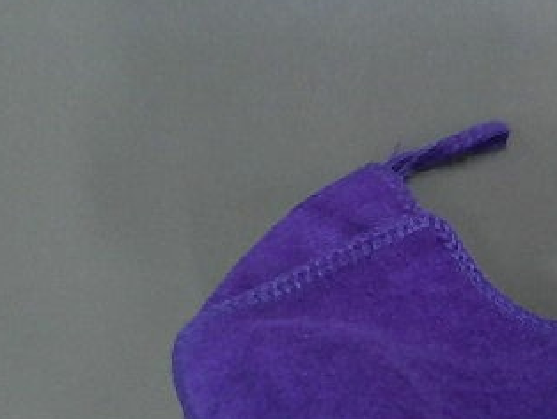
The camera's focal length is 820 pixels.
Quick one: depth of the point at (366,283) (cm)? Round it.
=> 22 cm
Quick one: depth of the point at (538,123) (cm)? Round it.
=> 23 cm
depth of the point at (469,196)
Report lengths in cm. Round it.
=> 24 cm
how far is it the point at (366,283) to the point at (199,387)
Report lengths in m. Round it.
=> 0.05 m
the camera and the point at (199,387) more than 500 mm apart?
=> no
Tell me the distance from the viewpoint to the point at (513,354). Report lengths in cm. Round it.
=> 20 cm
